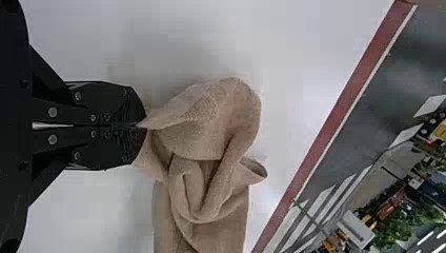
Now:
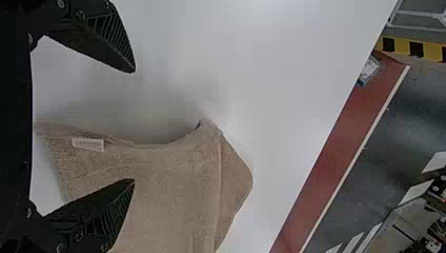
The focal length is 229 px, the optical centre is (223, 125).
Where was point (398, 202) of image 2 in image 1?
[388, 146]
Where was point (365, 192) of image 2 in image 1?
[359, 138]
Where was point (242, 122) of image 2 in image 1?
[279, 60]
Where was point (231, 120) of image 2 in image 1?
[271, 58]
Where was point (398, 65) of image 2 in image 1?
[404, 5]
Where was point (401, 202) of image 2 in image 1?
[391, 146]
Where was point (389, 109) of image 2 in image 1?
[391, 53]
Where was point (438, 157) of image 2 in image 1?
[429, 102]
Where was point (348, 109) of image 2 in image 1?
hidden
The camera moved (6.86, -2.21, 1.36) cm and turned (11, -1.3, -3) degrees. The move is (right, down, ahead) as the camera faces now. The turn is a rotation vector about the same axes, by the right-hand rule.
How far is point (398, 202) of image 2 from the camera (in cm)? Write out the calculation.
In image 1: (388, 146)
Lens distortion: small
With the camera's turn undone = (388, 146) rotated by (-11, 1.3, 3) degrees = (401, 202)
Parallax in x = 401 - 398 = 3 px, too small to triangulate
Estimated depth ≈ 518.8 cm
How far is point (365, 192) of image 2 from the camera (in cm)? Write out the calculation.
In image 1: (359, 138)
Lens distortion: small
With the camera's turn undone = (359, 138) rotated by (-11, 1.3, 3) degrees = (369, 191)
Parallax in x = 369 - 365 = 4 px, too small to triangulate
Estimated depth ≈ 356.7 cm
